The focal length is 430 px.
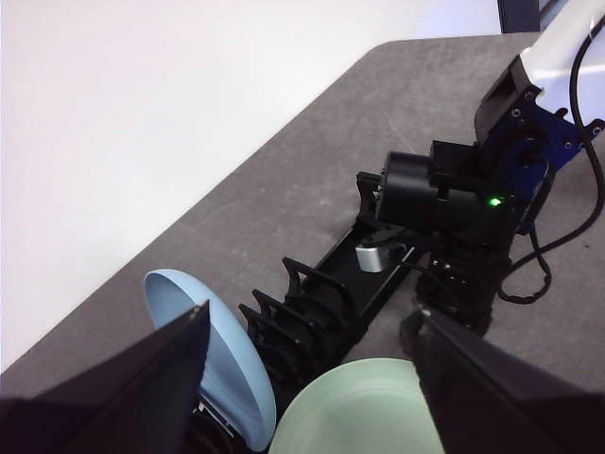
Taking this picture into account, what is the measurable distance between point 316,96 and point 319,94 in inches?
0.42

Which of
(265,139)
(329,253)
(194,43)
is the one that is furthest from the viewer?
(265,139)

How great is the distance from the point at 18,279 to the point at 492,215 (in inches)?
28.09

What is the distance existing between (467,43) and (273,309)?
0.762 metres

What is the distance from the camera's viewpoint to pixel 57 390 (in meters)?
0.082

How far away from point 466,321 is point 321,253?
0.882 ft

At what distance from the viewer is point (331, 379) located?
0.453 m

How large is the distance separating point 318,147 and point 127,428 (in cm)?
79.2

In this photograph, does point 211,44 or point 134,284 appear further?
point 211,44

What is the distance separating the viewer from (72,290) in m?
0.754

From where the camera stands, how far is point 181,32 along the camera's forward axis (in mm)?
772

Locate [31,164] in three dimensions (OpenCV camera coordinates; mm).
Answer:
(-430, -99, 668)

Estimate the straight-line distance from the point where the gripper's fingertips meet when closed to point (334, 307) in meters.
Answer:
0.386

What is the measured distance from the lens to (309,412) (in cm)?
44.7

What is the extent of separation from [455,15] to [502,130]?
1228 millimetres

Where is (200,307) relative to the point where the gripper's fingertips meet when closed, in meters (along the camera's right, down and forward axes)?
(-0.032, -0.004, -0.008)

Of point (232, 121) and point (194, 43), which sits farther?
point (232, 121)

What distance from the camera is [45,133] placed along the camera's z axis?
2.199 feet

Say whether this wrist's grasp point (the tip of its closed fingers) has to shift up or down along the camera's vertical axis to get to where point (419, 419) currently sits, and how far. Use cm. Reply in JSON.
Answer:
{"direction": "down", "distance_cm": 15.6}

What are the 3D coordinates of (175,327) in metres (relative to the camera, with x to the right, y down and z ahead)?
(-0.034, 0.025, 0.109)

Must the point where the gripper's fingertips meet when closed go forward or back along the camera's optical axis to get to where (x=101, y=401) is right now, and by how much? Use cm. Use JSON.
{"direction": "back", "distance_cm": 5.7}

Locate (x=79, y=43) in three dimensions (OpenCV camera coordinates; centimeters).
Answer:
(-35.7, -28.7, 66.9)

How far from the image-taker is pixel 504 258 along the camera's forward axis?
35.5 cm

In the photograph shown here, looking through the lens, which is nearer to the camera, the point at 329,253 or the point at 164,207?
the point at 329,253

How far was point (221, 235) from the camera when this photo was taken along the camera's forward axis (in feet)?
2.463

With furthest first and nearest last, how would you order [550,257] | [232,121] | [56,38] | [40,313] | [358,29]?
[358,29]
[232,121]
[40,313]
[56,38]
[550,257]

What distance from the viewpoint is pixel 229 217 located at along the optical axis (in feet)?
2.565
